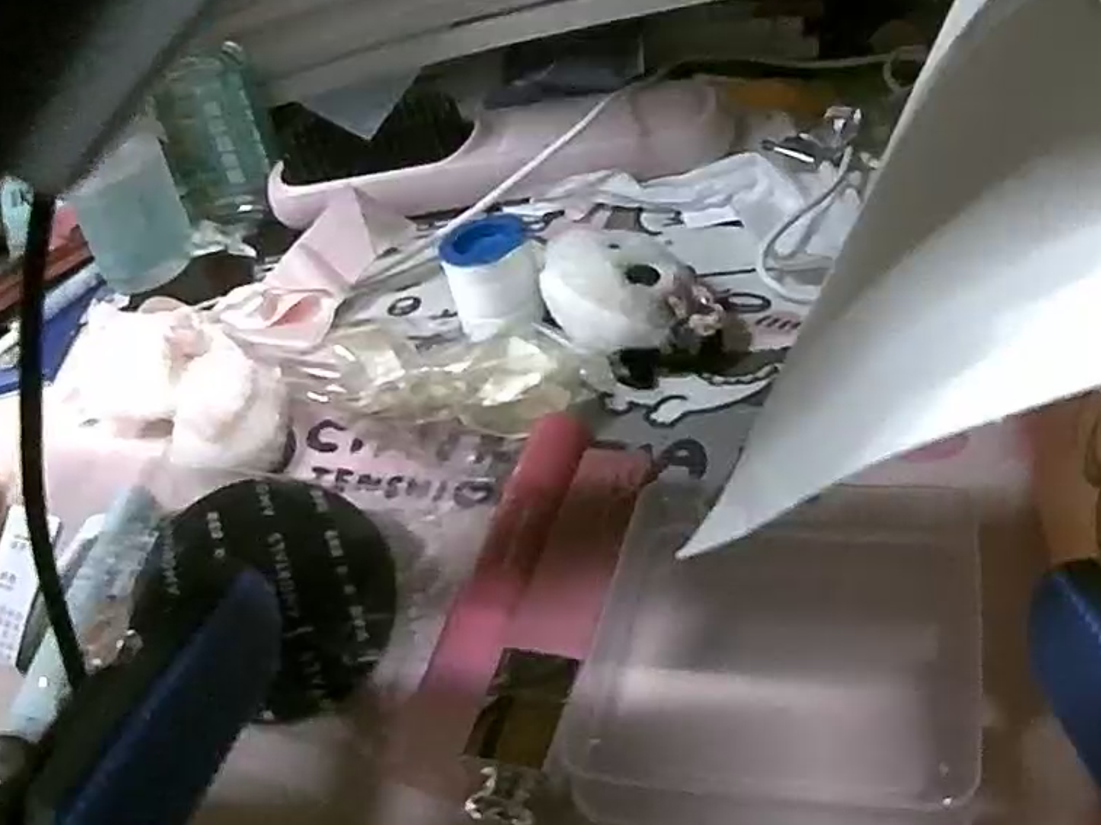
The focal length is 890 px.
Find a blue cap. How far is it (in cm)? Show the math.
Location: (492, 236)
Edge pixels: (440, 252), (527, 230)
Apparent size = √((527 − 440)² + (252 − 230)²) = 90 px
Real size ≈ 2.9 cm
Depth = focal length × real size ÷ apparent size = 890 × 2.9 ÷ 90 = 28.7 cm
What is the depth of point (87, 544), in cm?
20.6
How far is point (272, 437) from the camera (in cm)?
24.3
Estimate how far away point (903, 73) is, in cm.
37.3
